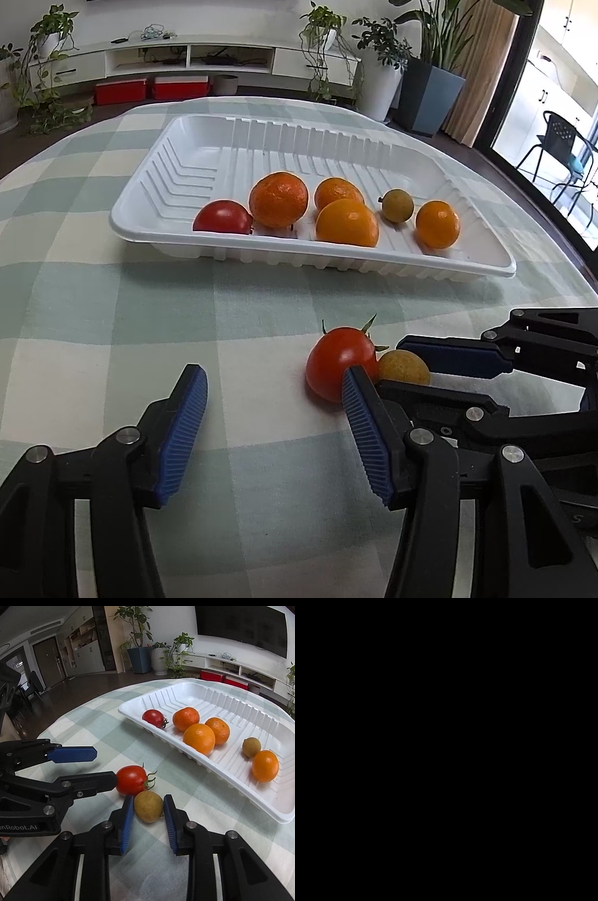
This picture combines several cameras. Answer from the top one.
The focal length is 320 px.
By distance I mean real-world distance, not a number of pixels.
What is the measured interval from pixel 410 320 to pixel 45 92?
85.48 inches

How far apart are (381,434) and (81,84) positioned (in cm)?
240.2

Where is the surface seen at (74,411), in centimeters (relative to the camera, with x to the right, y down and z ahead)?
(-9.9, 5.2, 11.3)

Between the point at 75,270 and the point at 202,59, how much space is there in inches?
82.35

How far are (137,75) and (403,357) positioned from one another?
2.198 m

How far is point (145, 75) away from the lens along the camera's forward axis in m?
1.508

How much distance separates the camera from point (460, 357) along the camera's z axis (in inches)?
5.70

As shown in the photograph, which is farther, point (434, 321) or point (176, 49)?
point (176, 49)

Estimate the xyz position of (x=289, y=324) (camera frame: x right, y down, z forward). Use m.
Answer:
(-0.005, 0.014, 0.173)

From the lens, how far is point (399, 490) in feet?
0.213

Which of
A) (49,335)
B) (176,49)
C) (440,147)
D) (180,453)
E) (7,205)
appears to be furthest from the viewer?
(440,147)

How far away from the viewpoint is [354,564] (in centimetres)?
9.9

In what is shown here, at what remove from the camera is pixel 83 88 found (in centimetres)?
144.0

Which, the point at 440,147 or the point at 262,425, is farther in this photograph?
the point at 440,147

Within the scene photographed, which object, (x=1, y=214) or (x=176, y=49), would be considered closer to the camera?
(x=1, y=214)

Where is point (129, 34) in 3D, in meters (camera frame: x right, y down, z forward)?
(-1.027, -1.669, 1.311)

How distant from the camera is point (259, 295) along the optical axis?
0.181 meters

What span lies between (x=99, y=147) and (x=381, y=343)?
1.026ft

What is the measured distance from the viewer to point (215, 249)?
0.567ft

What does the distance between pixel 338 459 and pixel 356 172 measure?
0.270 m

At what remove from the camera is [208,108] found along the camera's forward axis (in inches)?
14.29

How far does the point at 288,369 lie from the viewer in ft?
0.512

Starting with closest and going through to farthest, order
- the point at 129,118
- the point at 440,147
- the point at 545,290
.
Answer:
the point at 545,290 < the point at 129,118 < the point at 440,147
